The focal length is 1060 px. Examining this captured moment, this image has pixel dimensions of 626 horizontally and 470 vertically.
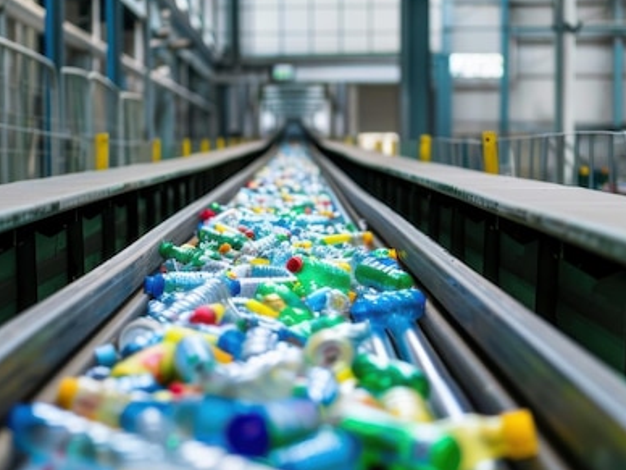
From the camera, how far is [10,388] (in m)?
2.10

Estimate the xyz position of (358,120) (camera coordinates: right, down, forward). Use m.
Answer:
(1.84, -4.60, 42.83)

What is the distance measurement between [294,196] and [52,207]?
6219 mm

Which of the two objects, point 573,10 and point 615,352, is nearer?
point 615,352

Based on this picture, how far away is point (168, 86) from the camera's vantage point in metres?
24.2

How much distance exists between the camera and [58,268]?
481 centimetres

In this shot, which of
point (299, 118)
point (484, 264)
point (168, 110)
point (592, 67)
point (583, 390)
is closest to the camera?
point (583, 390)

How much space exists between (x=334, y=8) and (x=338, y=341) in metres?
37.6

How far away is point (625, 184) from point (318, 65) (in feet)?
76.8

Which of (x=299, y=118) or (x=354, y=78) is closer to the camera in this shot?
(x=354, y=78)

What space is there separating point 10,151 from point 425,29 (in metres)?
14.0

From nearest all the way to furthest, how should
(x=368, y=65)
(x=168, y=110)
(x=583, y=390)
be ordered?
(x=583, y=390) → (x=168, y=110) → (x=368, y=65)

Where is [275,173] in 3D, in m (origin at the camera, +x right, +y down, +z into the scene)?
(-0.56, -0.90, 15.59)

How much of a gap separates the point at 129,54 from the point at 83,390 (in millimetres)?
23148

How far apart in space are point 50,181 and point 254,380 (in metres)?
4.45

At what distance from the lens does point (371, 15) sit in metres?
39.3

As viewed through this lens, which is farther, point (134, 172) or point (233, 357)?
point (134, 172)

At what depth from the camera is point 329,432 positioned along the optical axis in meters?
1.88

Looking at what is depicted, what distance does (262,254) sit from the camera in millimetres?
5022

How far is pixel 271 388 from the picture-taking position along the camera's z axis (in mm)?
2059

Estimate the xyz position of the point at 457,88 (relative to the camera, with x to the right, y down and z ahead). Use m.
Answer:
(4.01, -4.08, 29.70)

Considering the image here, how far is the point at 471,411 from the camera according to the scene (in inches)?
93.6

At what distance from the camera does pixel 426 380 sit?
2.52 metres
